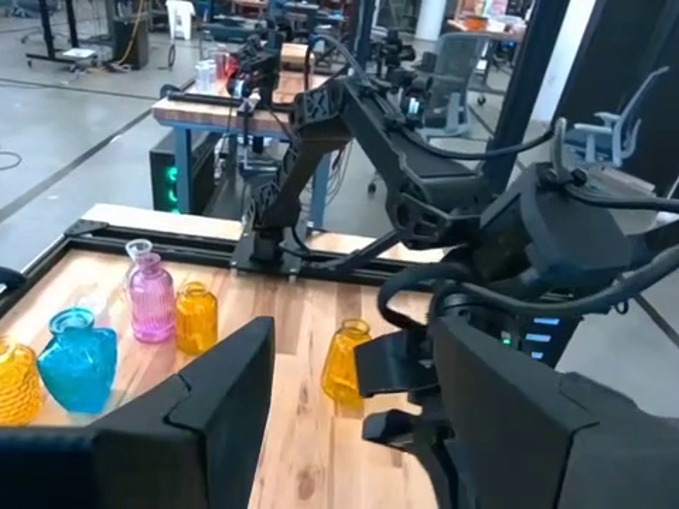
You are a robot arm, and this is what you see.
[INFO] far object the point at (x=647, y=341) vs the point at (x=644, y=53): The point at (x=644, y=53).
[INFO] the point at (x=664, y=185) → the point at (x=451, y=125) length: 1.82 metres.
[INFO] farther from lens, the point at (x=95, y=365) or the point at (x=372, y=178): The point at (x=372, y=178).
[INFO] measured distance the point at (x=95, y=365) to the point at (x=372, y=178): 3.27 metres.
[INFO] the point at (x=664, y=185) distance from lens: 3.68 metres.
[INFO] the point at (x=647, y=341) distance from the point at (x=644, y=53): 2.40 metres.
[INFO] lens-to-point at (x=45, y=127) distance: 3.79 metres.
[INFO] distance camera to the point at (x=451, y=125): 3.32 metres.
